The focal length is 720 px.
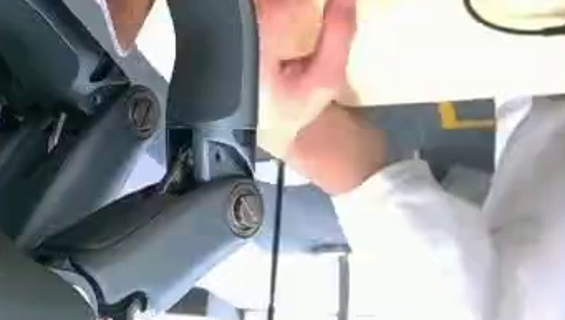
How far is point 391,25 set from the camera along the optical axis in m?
0.511

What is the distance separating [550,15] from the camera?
491 mm

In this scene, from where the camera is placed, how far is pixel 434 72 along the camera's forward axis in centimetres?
57.3

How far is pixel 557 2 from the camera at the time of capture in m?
0.478

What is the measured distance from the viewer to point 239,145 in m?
0.129

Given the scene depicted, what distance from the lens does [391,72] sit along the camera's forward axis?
1.891ft

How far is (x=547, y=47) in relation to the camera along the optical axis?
0.530 metres

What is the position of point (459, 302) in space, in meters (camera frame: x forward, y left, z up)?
(0.653, -0.147, -0.119)

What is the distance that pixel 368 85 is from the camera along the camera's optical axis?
0.599 m

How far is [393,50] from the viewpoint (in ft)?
1.782
